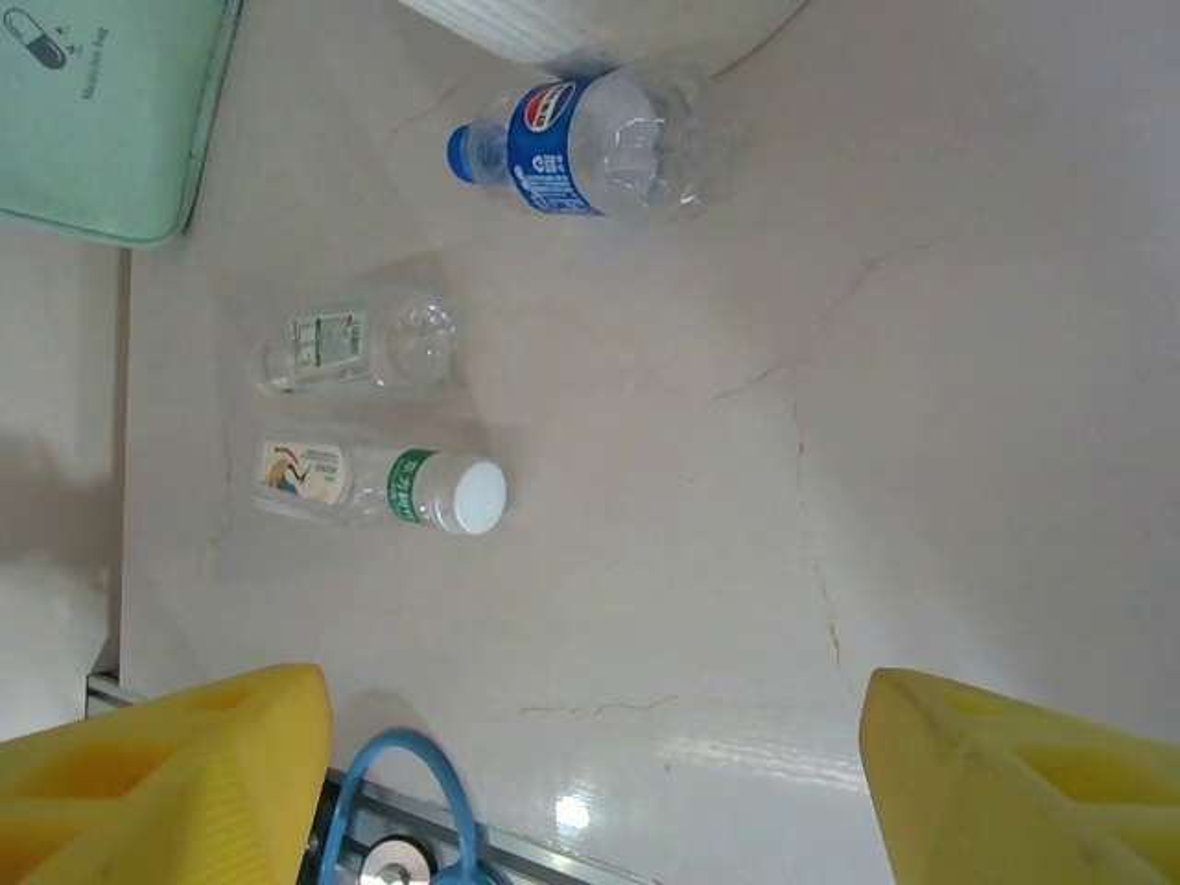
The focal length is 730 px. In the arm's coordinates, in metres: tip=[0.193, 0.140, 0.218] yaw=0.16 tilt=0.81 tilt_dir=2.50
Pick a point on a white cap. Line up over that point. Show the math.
White cap: pixel (482, 489)
Spot straight below the gripper: (934, 575)
Offset right in the image ≈ -0.200 m
Offset up in the image ≈ 0.031 m
Image right, in the arm's axes = (cos(yaw), sin(yaw)) = (cos(0.16), sin(0.16)) = (0.987, 0.159)
Image up, in the arm's axes = (-sin(yaw), cos(yaw)) = (-0.159, 0.987)
Move = offset right · image right + offset up · image up = -0.200 · (0.987, 0.159) + 0.031 · (-0.159, 0.987) = (-0.202, -0.001) m
Target = tip + move = (0.193, 0.140) + (-0.202, -0.001) = (-0.009, 0.139) m
Length of the move = √((-0.202)² + (-0.001)²) = 0.202 m
Already lined up (within 0.02 m)? 0.202 ≥ 0.02, so no
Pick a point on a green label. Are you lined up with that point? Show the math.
Green label: pixel (402, 471)
Spot straight below the gripper: (934, 575)
Offset right in the image ≈ -0.236 m
Offset up in the image ≈ 0.041 m
Image right, in the arm's axes = (cos(yaw), sin(yaw)) = (cos(0.16), sin(0.16)) = (0.987, 0.159)
Image up, in the arm's axes = (-sin(yaw), cos(yaw)) = (-0.159, 0.987)
Move = offset right · image right + offset up · image up = -0.236 · (0.987, 0.159) + 0.041 · (-0.159, 0.987) = (-0.239, 0.003) m
Target = tip + move = (0.193, 0.140) + (-0.239, 0.003) = (-0.046, 0.143) m
Length of the move = √((-0.239)² + 0.003²) = 0.239 m
Lined up (within 0.02 m)? 0.239 ≥ 0.02, so no
